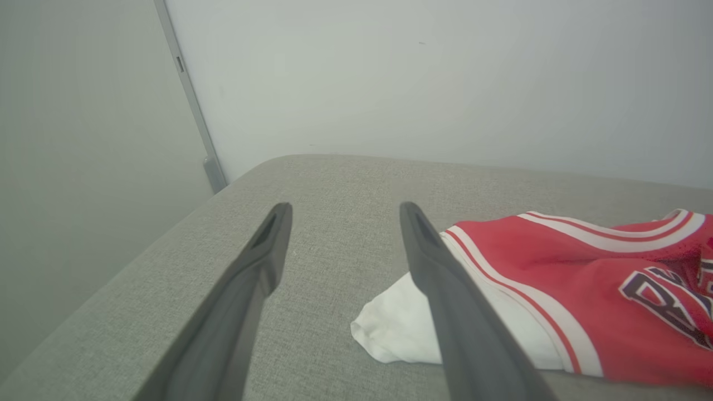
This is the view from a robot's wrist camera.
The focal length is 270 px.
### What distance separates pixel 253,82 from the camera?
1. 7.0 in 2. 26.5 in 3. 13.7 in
2. 26.5 in

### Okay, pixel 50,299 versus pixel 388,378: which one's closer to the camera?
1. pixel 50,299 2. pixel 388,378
2. pixel 388,378

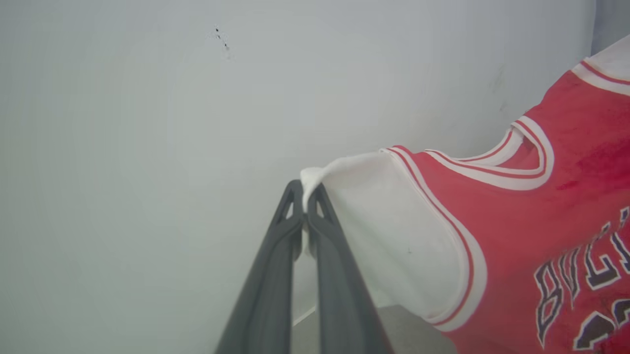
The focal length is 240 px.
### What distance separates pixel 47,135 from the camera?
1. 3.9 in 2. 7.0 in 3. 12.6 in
3. 12.6 in

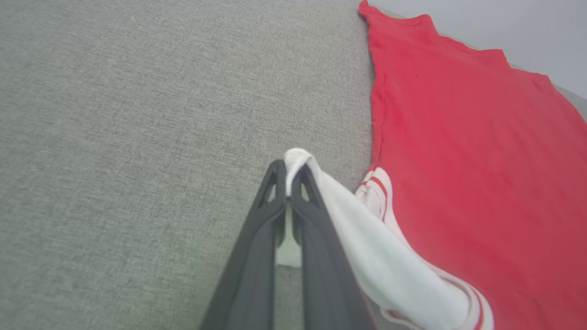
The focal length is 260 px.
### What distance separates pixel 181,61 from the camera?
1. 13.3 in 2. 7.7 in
2. 7.7 in

